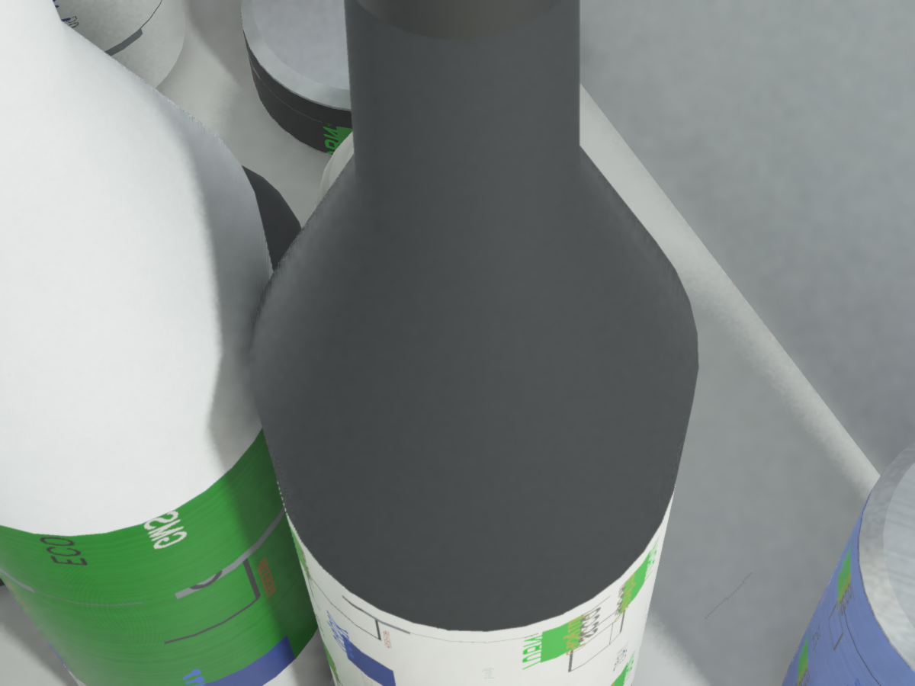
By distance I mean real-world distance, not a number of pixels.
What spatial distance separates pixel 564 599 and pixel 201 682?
0.128 meters

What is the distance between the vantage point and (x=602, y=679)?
1.144ft

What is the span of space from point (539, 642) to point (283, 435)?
2.69 inches

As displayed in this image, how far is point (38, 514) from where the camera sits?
297mm

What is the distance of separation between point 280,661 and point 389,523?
150 millimetres

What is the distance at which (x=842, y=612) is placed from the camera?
351 mm

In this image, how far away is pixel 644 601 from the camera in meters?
0.337

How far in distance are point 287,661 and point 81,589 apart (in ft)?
0.284

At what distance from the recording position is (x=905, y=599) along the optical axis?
0.325 meters

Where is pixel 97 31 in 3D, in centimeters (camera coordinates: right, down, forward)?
(-10.8, -9.4, 50.0)

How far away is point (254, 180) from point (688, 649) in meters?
0.174

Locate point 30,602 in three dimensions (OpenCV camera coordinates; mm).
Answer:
(-91, 55, 353)

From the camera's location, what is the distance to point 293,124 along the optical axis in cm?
52.1

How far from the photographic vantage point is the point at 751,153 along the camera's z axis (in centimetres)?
45.1

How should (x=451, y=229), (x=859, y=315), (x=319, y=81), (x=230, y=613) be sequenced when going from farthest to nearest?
1. (x=319, y=81)
2. (x=859, y=315)
3. (x=230, y=613)
4. (x=451, y=229)

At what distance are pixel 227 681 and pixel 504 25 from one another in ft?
0.787

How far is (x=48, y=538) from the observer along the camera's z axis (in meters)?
0.307

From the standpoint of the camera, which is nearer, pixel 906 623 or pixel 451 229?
pixel 451 229

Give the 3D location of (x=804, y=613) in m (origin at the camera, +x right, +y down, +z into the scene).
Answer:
(0.094, 0.073, 0.451)

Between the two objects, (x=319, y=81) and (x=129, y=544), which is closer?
(x=129, y=544)

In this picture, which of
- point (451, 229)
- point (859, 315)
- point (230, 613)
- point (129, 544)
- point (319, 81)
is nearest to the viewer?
point (451, 229)

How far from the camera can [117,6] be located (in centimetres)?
49.8
